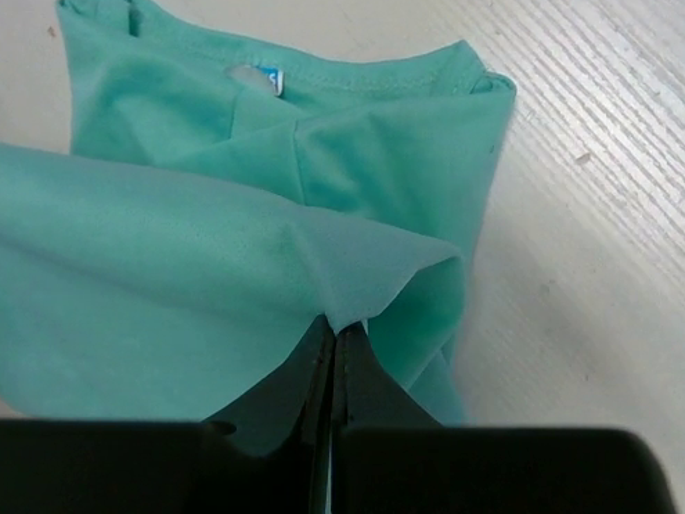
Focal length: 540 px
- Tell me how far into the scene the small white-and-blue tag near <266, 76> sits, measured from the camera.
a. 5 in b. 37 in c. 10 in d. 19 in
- c. 10 in
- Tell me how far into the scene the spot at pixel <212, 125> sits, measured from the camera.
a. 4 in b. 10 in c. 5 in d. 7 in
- b. 10 in
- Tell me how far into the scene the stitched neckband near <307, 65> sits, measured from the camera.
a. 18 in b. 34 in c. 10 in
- c. 10 in
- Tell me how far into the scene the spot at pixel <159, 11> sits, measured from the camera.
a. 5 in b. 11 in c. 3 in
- b. 11 in
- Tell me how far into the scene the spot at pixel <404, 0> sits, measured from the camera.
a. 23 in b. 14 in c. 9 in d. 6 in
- c. 9 in
